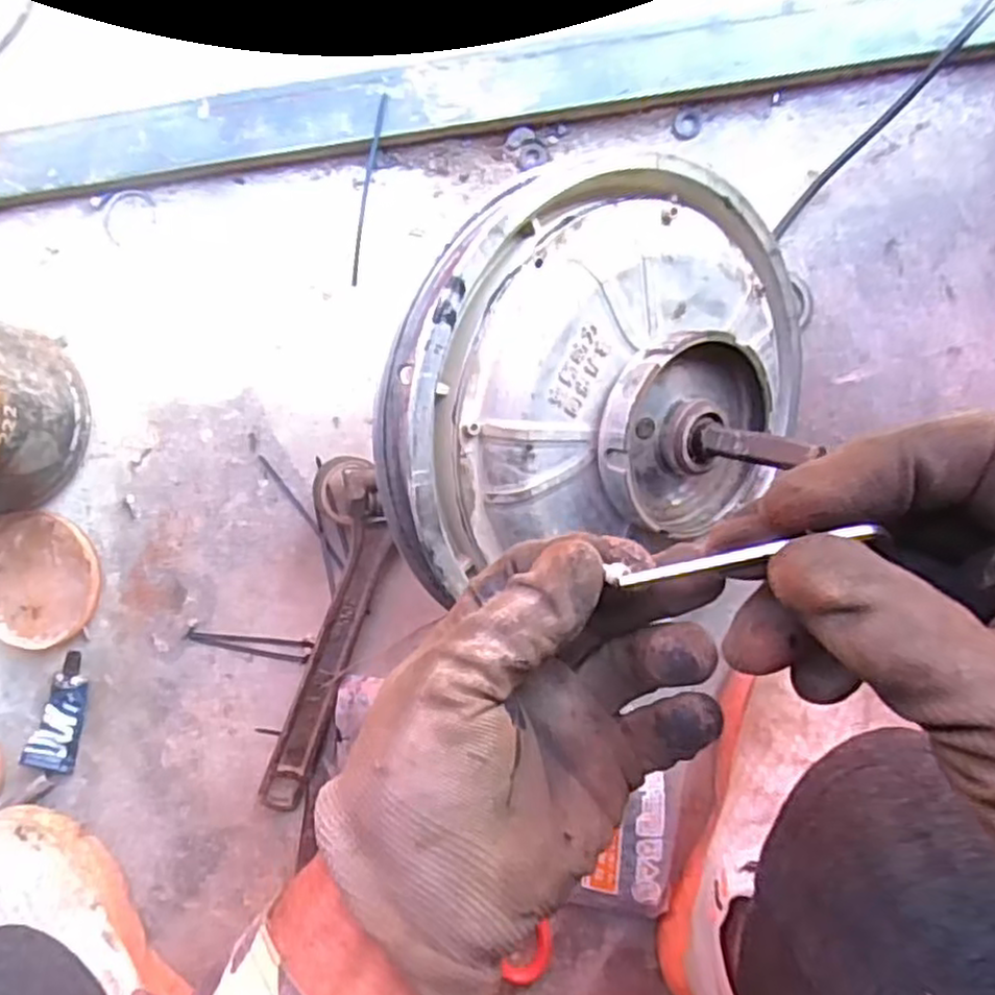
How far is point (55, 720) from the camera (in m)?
0.539
